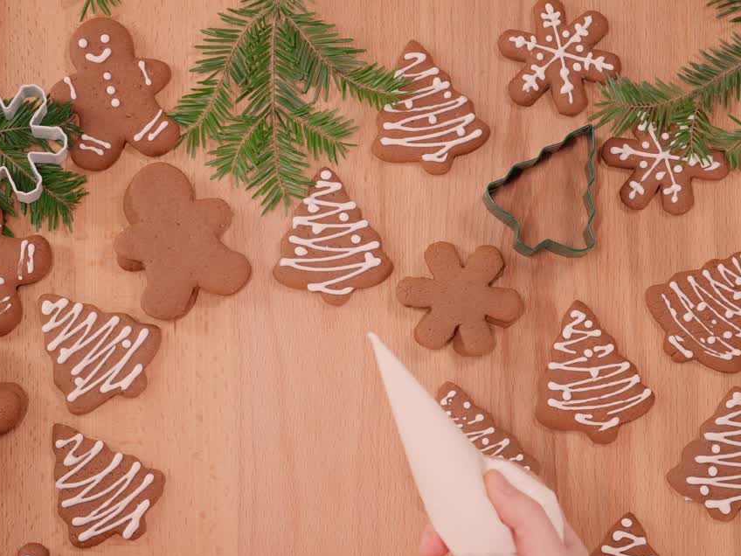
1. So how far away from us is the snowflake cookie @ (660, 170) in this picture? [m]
0.626 meters.
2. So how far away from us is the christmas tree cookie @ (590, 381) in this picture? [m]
0.607 meters.
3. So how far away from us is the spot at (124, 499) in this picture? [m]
0.591 meters.
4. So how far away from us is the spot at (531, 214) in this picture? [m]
0.628 meters.
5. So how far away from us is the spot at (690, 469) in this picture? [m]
0.605 meters.
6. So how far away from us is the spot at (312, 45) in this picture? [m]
0.609 meters.
